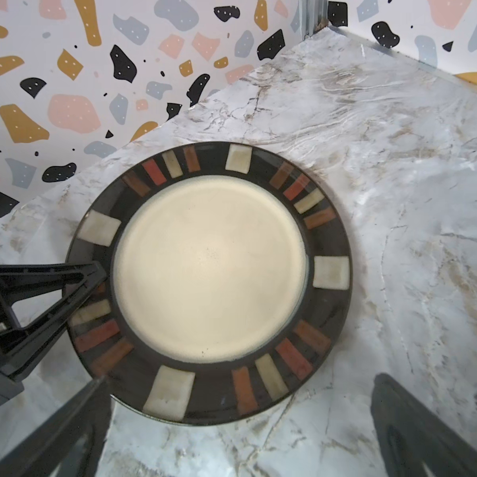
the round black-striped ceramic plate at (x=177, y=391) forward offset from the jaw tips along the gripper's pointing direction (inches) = 2.0
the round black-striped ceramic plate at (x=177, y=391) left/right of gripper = left
